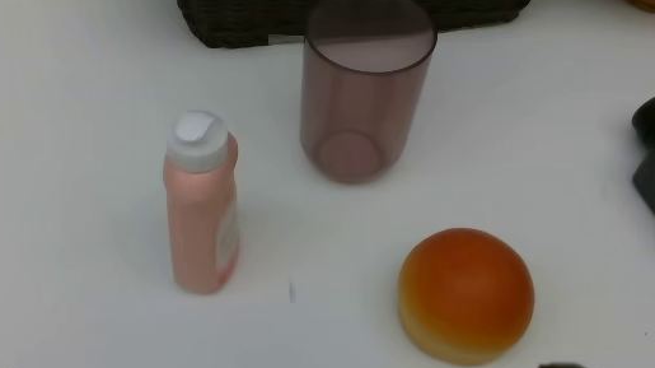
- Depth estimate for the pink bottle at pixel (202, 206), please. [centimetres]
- The camera is 35.1 cm from the pink bottle at pixel (202, 206).
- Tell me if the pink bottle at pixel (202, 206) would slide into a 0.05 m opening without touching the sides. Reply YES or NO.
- YES
